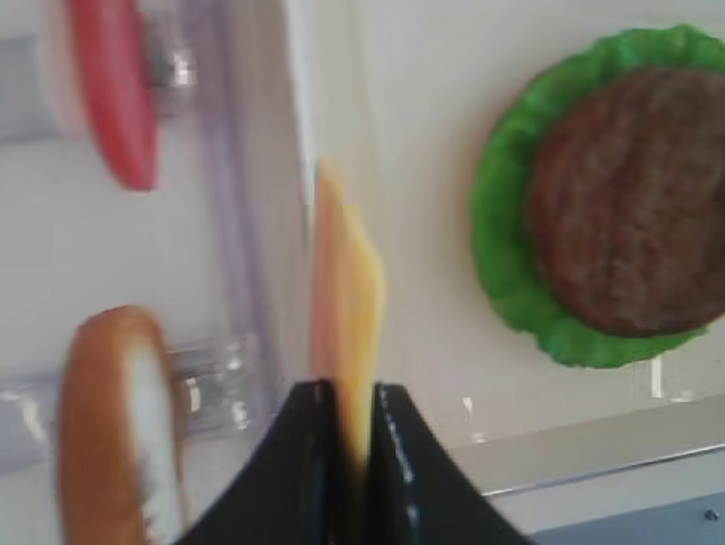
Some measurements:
tomato slice position in the image	(x=109, y=50)
the surface at (x=66, y=518) observed depth	180 mm.
direct distance the surface at (x=238, y=146)–the surface at (x=668, y=12)	165 mm.
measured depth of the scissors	Not found.
